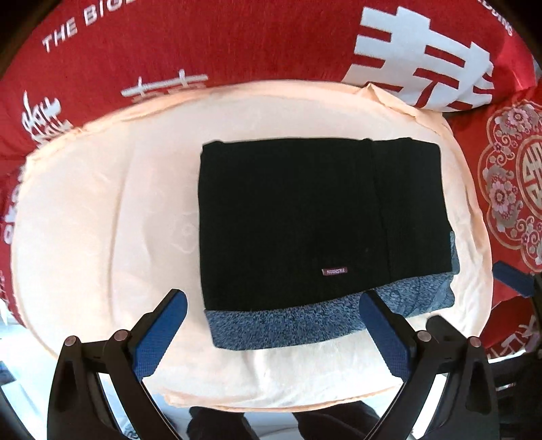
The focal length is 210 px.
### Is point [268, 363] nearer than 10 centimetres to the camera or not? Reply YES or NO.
NO

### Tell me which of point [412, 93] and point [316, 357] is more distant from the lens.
Point [412, 93]

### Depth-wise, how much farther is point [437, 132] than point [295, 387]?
6.7 centimetres

